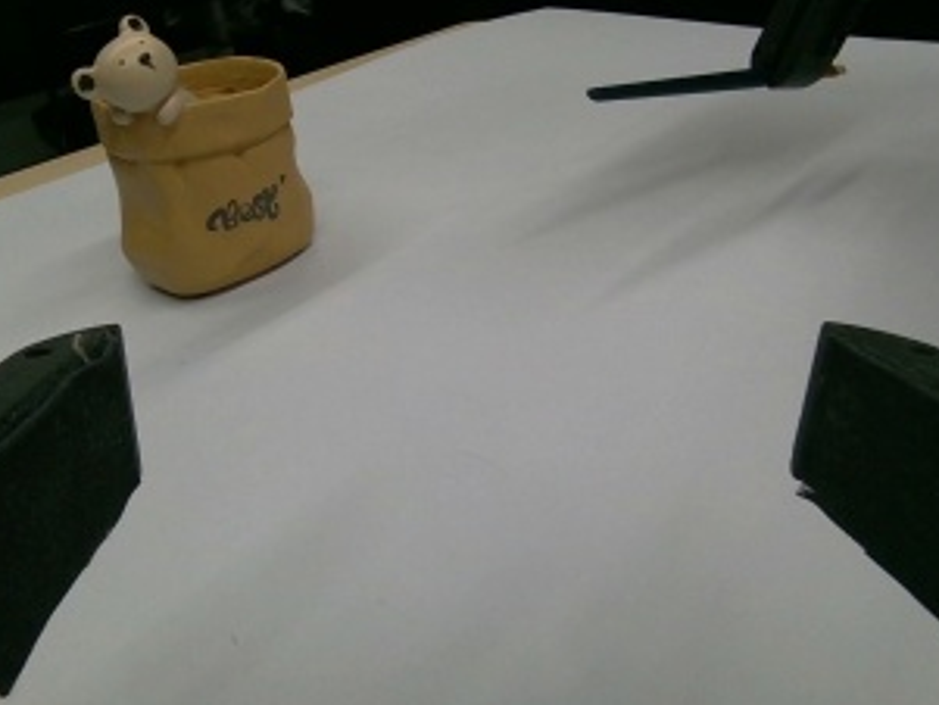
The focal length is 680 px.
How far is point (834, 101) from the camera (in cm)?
41.6
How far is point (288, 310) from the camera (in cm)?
27.4
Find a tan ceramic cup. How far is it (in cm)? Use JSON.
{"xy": [213, 188], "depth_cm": 26.3}
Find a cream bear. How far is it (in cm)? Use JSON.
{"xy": [129, 79], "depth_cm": 22.7}
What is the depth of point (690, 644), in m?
0.151
